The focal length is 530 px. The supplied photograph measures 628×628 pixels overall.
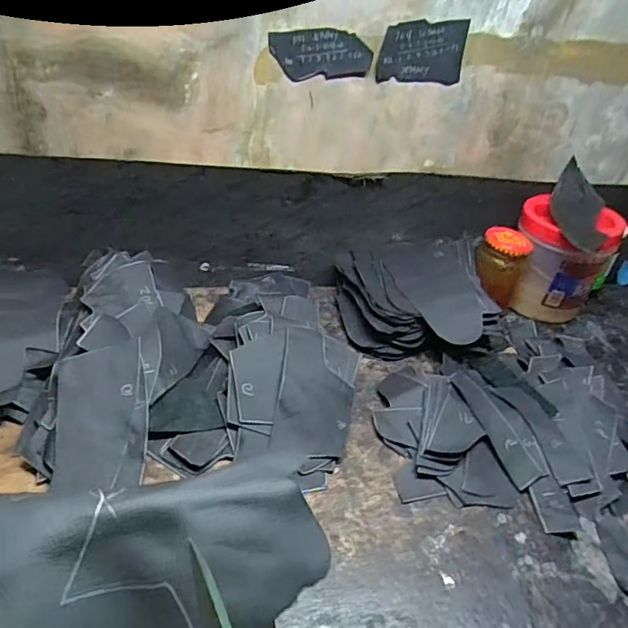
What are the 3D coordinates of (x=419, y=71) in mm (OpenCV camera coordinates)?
(127, -292, 639)

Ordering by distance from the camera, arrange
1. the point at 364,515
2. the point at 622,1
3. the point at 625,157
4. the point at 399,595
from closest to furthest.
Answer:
the point at 399,595 < the point at 364,515 < the point at 622,1 < the point at 625,157

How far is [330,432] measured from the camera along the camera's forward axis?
19.87 inches

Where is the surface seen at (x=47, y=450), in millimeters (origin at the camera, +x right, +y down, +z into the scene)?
(-228, 117, 448)

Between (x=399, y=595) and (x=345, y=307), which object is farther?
(x=345, y=307)

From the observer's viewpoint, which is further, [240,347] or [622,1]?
[622,1]

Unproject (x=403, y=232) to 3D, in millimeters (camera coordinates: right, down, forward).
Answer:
(125, -115, 745)

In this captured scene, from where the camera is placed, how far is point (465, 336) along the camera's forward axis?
0.598 meters

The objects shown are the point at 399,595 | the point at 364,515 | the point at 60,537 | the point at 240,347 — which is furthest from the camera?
the point at 240,347

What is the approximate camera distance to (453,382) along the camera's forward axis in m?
0.550

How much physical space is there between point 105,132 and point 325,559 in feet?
1.934

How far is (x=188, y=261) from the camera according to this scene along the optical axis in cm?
73.5

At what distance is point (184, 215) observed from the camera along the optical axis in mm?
699

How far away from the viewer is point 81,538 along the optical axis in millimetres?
171

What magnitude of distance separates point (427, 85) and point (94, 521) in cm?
62.9

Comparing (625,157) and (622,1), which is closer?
(622,1)

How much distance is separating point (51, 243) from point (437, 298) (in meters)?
0.514

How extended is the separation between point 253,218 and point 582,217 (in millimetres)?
419

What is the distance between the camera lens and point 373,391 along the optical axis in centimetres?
58.2

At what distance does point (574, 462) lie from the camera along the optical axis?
508mm

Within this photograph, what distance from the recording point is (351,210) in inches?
28.55

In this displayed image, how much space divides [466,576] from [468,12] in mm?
588

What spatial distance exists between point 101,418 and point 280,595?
328 millimetres
